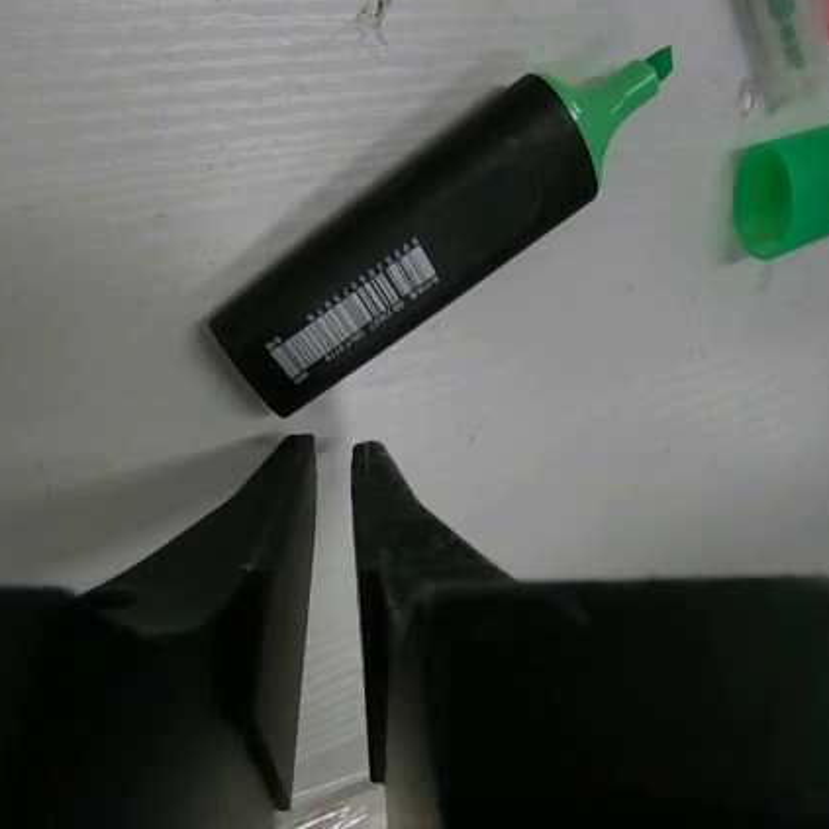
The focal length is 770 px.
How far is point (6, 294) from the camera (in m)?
0.123
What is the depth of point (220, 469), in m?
0.149
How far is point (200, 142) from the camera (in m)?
0.126
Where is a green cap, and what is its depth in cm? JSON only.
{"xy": [808, 187], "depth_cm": 16.4}
